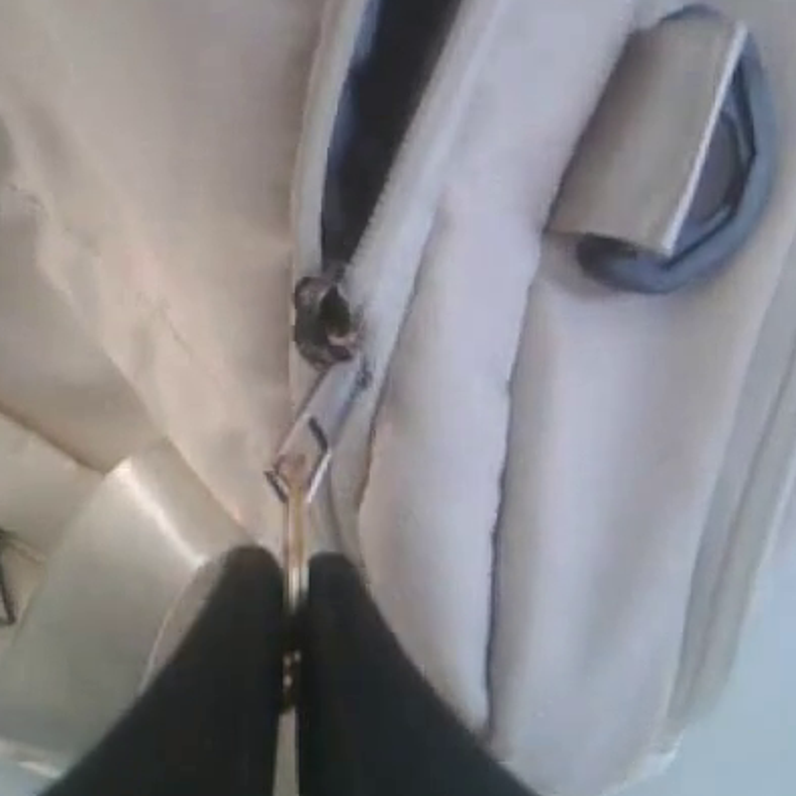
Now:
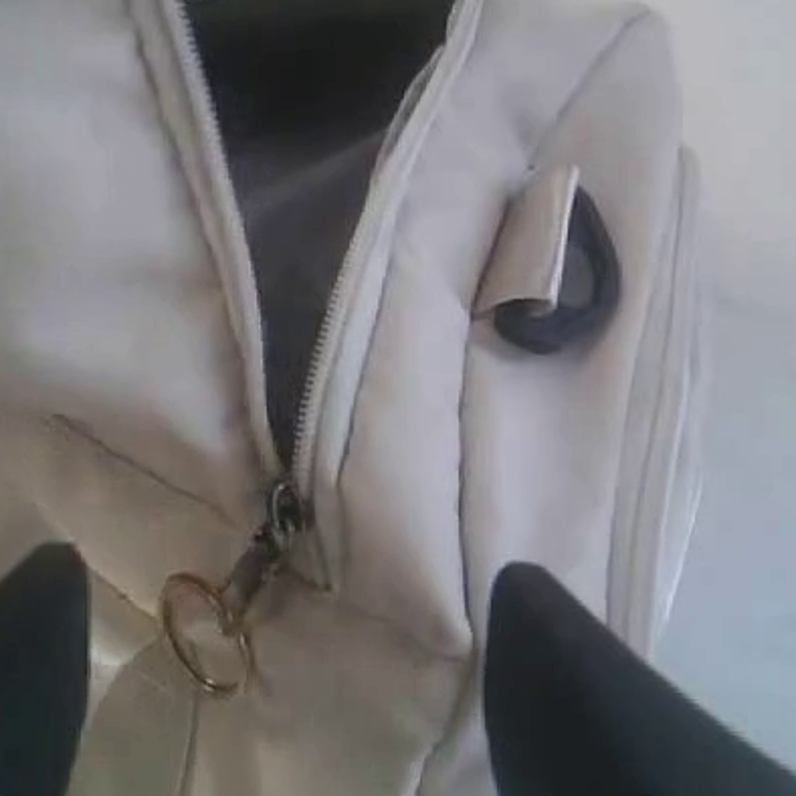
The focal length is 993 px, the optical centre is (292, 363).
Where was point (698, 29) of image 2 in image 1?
out of view
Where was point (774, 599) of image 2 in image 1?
out of view
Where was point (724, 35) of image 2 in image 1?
out of view
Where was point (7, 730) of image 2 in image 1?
on the gripper
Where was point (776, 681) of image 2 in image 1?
out of view
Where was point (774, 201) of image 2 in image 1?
out of view
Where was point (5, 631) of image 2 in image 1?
on the gripper
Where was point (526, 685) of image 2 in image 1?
on the gripper
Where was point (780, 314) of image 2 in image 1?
out of view
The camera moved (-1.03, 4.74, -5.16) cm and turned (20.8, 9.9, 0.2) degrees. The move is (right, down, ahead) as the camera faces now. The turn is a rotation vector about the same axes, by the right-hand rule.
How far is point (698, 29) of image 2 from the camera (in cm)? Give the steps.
Match in image 1: out of view, so can't triangulate
Depth ~ 52.9 cm
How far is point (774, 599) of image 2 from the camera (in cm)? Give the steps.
Match in image 1: out of view, so can't triangulate
Depth ~ 38.2 cm
